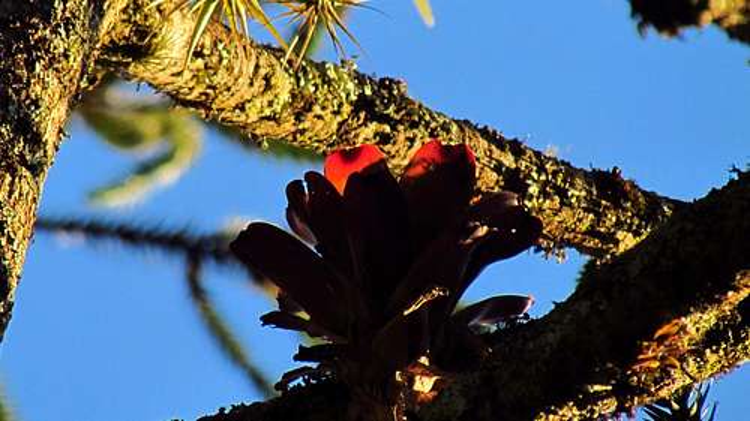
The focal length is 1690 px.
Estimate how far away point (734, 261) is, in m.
1.774
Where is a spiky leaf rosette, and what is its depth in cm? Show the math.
Location: (387, 262)
Edge pixels: (261, 319), (525, 211)
Span in the image = sqrt((525 - 261)^2 + (319 - 211)^2) = 285 px
Physical span: about 35.0 cm
Distance from the camera = focal length * physical span / span in the image = 1690 * 35.0 / 285 = 207.5 cm
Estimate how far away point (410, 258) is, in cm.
208.1
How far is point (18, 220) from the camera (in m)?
2.156
